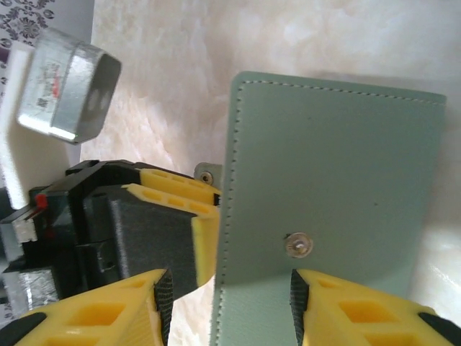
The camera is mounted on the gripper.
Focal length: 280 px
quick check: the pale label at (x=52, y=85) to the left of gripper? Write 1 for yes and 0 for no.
1
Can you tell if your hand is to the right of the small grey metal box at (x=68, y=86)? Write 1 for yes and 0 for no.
1
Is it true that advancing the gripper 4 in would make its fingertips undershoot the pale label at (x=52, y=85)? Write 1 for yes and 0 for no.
0
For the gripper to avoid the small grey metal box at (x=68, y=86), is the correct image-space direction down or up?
down
